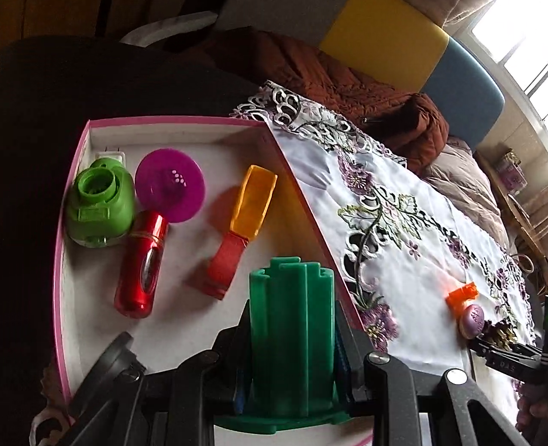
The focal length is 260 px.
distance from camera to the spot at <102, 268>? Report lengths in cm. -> Approximately 15.2 centimeters.
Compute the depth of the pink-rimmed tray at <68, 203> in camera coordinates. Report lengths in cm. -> Approximately 13.6 centimeters.
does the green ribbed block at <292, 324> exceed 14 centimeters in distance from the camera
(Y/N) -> N.
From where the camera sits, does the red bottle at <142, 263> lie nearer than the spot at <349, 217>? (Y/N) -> Y.
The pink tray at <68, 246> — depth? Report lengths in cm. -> Approximately 13.9 centimeters.
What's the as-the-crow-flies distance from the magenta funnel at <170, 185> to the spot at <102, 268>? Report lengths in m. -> Approximately 0.076 meters.
